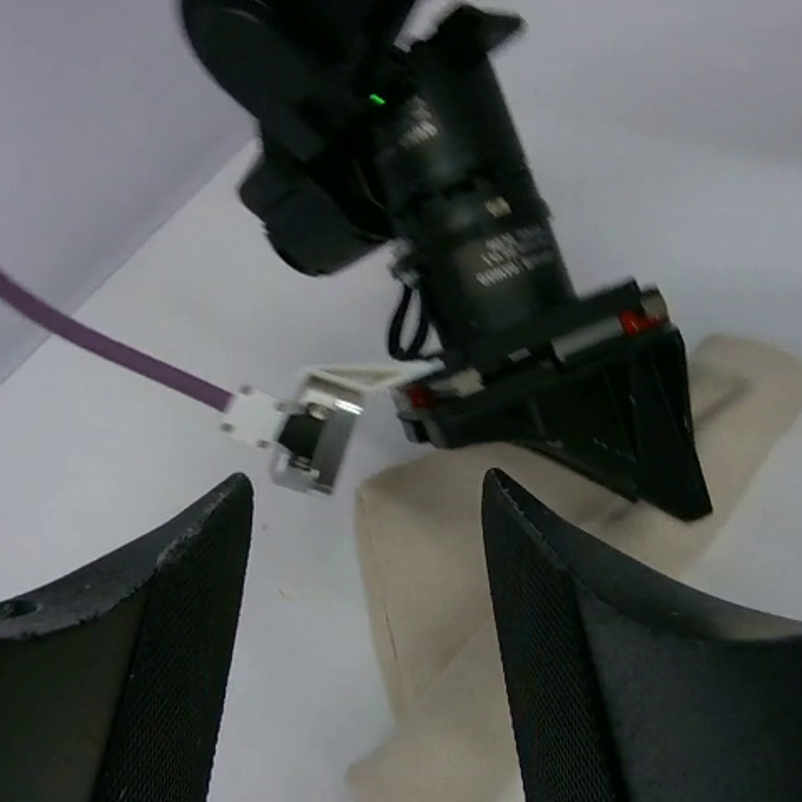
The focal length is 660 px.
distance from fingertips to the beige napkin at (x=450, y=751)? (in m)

0.189

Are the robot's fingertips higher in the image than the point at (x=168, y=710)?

yes

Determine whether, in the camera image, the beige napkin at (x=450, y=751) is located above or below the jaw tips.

below

